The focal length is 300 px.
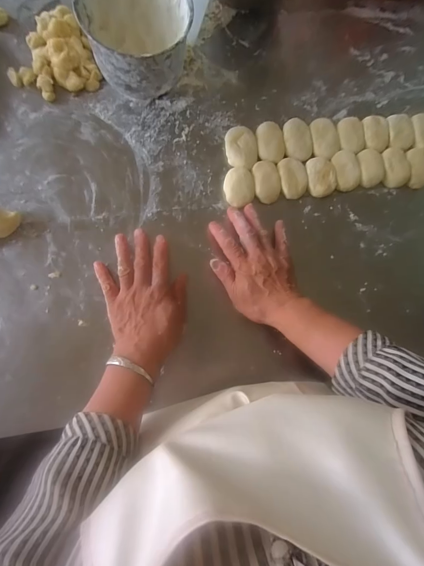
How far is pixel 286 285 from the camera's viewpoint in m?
0.408

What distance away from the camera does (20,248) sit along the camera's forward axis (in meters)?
0.438

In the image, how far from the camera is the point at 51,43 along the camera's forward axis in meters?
0.440

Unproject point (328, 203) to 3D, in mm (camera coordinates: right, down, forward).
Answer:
(187, -128, 486)

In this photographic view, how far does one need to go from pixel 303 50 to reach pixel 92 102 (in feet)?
1.196

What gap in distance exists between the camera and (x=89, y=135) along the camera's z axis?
1.524 feet

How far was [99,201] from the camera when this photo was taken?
0.455 m

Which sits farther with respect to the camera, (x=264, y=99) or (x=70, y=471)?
(x=264, y=99)

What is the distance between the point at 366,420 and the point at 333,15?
0.654 metres

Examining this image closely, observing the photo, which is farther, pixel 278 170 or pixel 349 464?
pixel 278 170

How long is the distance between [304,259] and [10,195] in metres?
0.447

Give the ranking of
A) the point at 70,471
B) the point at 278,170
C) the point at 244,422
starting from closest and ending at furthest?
1. the point at 244,422
2. the point at 70,471
3. the point at 278,170

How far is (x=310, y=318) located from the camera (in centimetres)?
37.1

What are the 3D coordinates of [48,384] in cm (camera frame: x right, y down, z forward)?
(-22.3, 13.8, 41.4)

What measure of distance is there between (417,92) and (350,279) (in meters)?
0.356

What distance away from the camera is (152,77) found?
1.424 feet

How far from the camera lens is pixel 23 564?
9.23 inches

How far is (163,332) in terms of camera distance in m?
0.386

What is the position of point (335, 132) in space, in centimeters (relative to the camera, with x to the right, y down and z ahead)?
(19.9, -24.2, 48.7)

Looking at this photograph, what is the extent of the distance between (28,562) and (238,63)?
0.668 meters

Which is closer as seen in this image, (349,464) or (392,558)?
(392,558)

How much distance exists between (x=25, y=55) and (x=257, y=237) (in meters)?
0.456

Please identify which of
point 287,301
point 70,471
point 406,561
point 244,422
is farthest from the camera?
point 287,301
